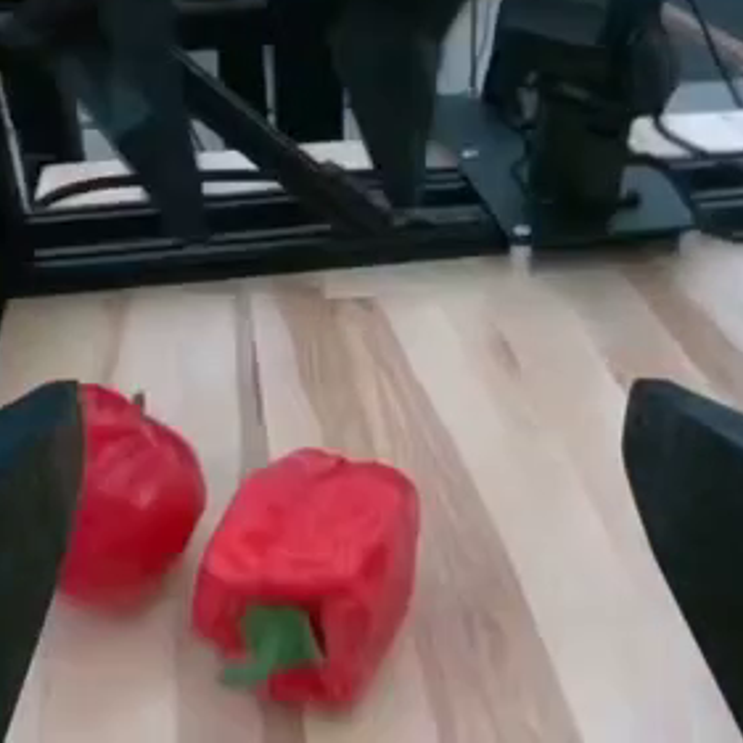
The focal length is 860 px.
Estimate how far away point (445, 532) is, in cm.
35.5
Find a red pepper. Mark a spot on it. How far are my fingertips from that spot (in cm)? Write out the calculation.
Where the fingertips would meet: pixel (362, 415), depth ≈ 10.9 cm
Red pepper: pixel (305, 575), depth ≈ 26.4 cm
Forward = object depth - fingertip depth = 26.4 - 10.9 = 15.5 cm
Right of the fingertips ≈ -0.3 cm
Down from the fingertips ≈ 7.6 cm
Distance = √(forward² + right² + down²) = √(15.5² + (-0.3)² + 7.6²) = 17.3 cm
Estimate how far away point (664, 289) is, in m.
0.49
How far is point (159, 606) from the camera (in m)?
0.33
